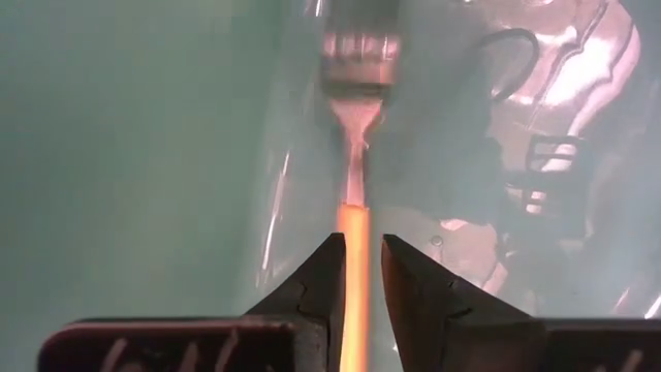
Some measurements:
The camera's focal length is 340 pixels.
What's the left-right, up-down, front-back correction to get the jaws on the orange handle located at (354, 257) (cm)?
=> Left by 0.3 cm, down by 0.6 cm and forward by 0.3 cm
